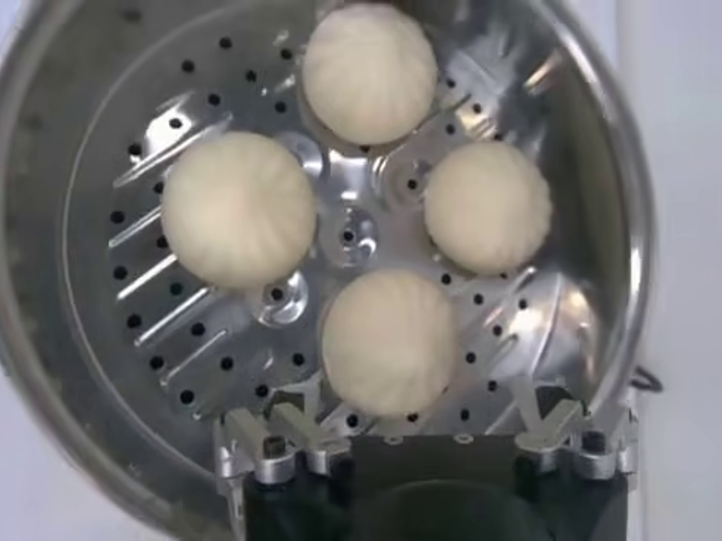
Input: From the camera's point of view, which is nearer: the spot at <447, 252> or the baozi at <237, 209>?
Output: The baozi at <237, 209> sits closer.
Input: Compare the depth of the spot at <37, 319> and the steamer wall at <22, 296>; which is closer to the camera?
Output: Looks like the steamer wall at <22, 296>.
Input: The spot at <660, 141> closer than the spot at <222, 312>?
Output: nope
